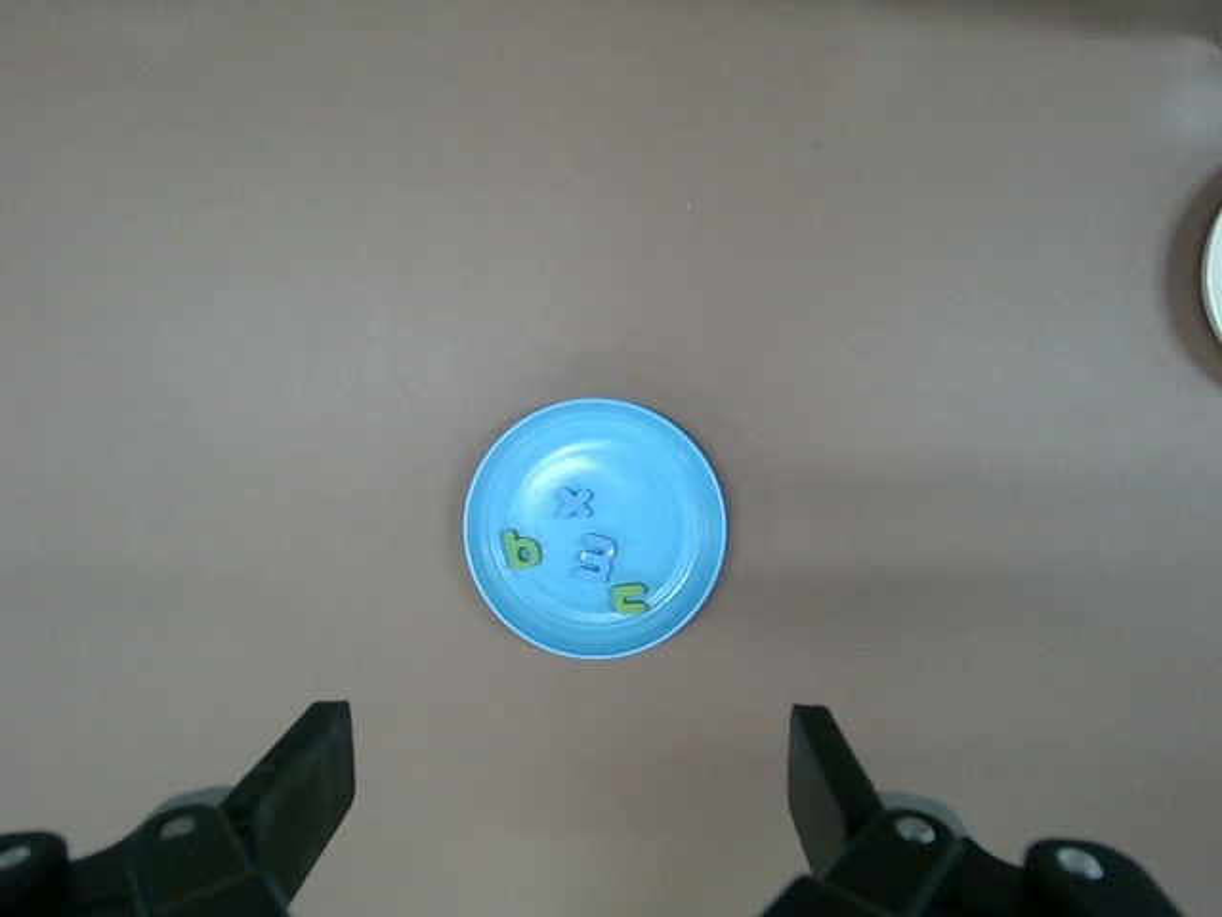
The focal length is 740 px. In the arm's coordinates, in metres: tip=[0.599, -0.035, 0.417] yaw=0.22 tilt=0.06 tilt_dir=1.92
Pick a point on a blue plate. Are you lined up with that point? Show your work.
Blue plate: pixel (596, 507)
Going straight down, the gripper lands at: (609, 531)
Error right in the image ≈ -0.010 m
Error up in the image ≈ 0.020 m
Image right, in the arm's axes = (cos(yaw), sin(yaw)) = (cos(0.22), sin(0.22)) = (0.976, 0.218)
Image up, in the arm's axes = (-sin(yaw), cos(yaw)) = (-0.218, 0.976)
Move = error right · image right + error up · image up = -0.010 · (0.976, 0.218) + 0.020 · (-0.218, 0.976) = (-0.014, 0.017) m
Goal = tip + move = (0.599, -0.035) + (-0.014, 0.017) = (0.585, -0.018) m
Length of the move = √((-0.014)² + 0.017²) = 0.022 m
Lined up (within 0.02 m)? 0.022 ≥ 0.02, so no
